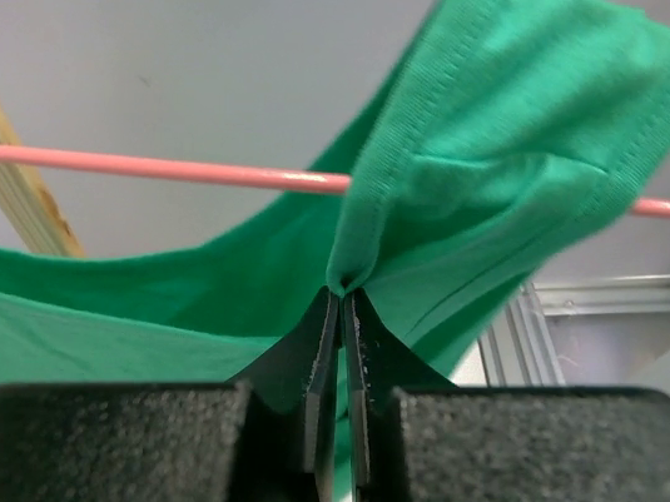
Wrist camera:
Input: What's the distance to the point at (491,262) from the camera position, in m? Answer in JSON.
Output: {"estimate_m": 0.130}
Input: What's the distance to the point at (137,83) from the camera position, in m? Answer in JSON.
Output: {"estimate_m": 0.492}
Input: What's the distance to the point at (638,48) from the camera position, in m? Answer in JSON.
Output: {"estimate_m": 0.101}
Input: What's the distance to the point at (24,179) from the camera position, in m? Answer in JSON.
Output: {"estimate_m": 0.409}
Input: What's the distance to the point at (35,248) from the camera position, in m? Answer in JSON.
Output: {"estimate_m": 0.476}
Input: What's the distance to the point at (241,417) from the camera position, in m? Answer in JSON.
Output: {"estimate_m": 0.033}
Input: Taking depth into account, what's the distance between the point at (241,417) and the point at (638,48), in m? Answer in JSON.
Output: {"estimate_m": 0.112}
